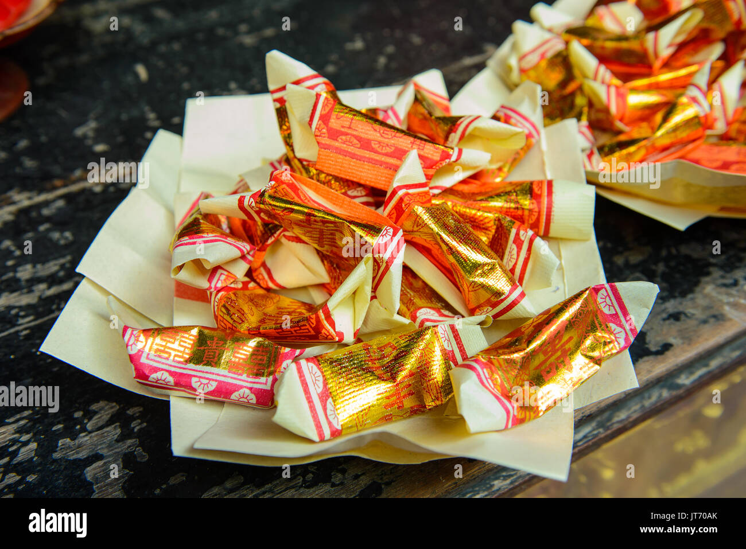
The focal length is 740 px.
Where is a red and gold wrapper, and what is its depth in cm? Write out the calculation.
Position in the image: (373, 381)
Endpoints: (272, 419), (485, 342)
Size in pixels = sqrt((485 - 272)^2 + (419 - 342)^2) = 226 px
True size ≈ 6.9 cm
Distance = focal length * true size / size in pixels = 740 * 6.9 / 226 = 22.6 cm
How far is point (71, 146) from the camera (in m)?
0.34
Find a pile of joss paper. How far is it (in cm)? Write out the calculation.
Position in the image: (385, 271)
Endpoints: (124, 327), (653, 285)
Size in pixels = sqrt((653 - 124)^2 + (327 - 285)^2) = 531 px
True size ≈ 17.4 cm
Distance = focal length * true size / size in pixels = 740 * 17.4 / 531 = 24.2 cm
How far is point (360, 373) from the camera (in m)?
0.23
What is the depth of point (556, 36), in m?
0.34
